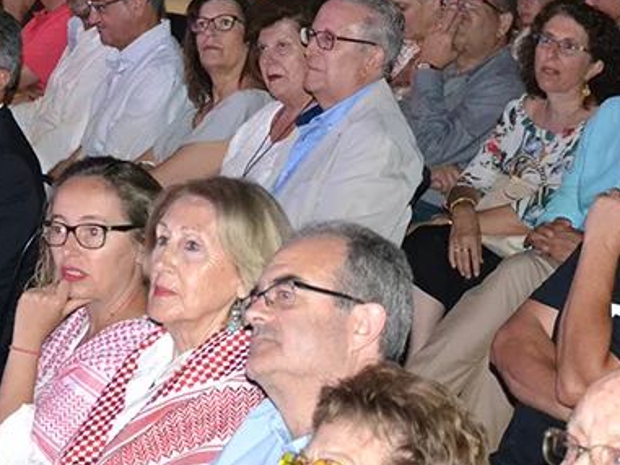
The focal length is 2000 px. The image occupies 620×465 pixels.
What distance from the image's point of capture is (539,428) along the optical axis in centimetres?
455

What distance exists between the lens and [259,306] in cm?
370

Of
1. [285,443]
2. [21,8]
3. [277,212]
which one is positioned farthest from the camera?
[21,8]

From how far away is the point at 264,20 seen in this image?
642 cm

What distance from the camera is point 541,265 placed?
5.27 meters

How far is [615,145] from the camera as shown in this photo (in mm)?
5557

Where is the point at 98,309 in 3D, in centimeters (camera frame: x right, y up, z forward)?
(-49, -18, 467)

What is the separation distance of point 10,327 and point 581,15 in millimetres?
2003

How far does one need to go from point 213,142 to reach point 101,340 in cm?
227

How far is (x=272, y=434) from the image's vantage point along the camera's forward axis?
3629 millimetres

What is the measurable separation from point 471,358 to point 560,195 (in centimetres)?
75

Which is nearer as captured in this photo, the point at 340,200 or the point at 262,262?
the point at 262,262

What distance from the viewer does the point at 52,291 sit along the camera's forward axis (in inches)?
188

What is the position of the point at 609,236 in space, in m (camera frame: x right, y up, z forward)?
(0.66, -0.01, 4.41)

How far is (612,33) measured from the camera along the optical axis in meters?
6.10

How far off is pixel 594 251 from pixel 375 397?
4.84ft

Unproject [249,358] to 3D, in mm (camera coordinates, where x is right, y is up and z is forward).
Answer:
(-111, -231, 3681)

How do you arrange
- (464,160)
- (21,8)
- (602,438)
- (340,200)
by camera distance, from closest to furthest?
1. (602,438)
2. (340,200)
3. (464,160)
4. (21,8)

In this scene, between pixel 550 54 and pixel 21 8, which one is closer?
pixel 550 54

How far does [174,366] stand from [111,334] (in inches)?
15.1

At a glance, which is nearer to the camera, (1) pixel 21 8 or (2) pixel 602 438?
(2) pixel 602 438

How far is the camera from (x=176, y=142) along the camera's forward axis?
23.2 ft

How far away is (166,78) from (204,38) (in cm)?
36
